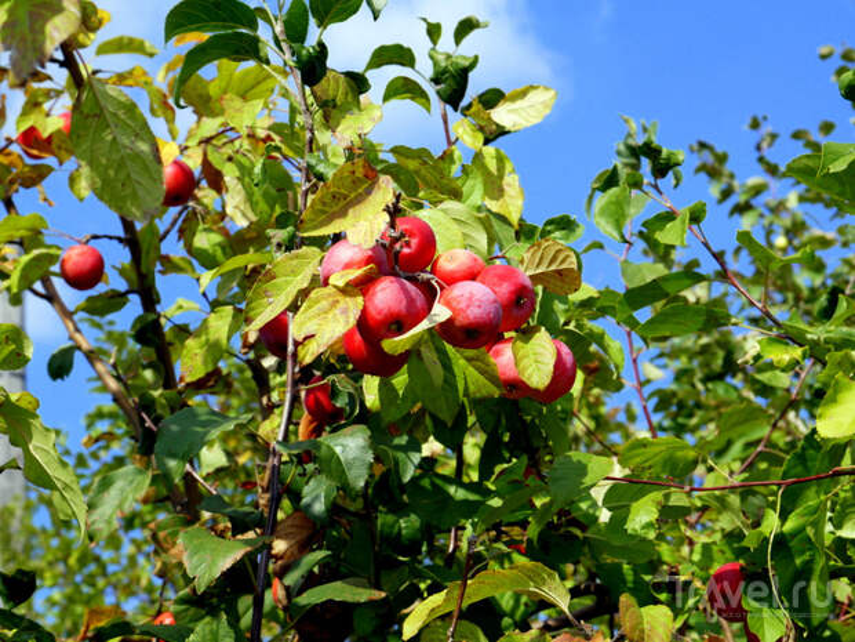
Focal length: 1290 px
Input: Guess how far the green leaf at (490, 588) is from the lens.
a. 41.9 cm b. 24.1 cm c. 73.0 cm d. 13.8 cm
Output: c
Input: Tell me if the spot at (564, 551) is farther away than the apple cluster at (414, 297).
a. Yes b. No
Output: a
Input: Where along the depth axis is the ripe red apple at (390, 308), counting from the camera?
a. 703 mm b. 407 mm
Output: a
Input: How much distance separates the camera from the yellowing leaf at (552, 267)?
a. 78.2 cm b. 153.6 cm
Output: a
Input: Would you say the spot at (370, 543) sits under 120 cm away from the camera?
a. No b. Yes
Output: b
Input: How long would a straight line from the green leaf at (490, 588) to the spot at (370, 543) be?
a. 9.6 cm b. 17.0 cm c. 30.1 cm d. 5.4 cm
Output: b
